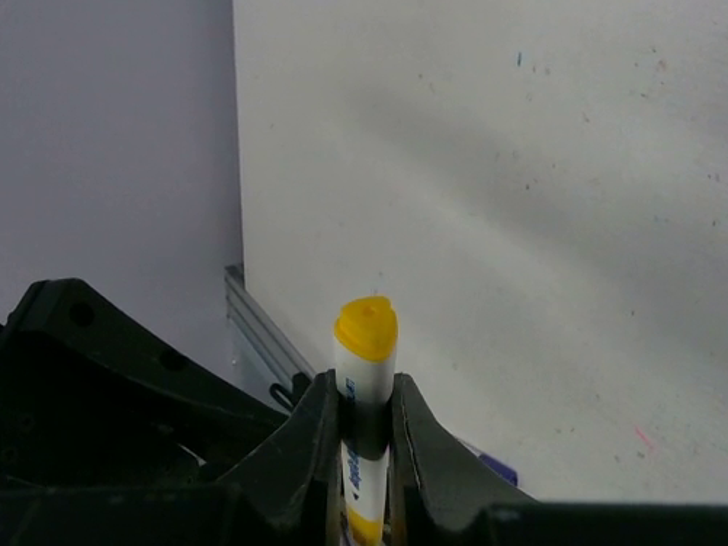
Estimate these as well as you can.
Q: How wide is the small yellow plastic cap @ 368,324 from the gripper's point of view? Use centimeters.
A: Somewhere near 1.2 centimeters.
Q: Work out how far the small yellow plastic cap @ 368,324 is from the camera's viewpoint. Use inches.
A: Estimated at 4.3 inches.
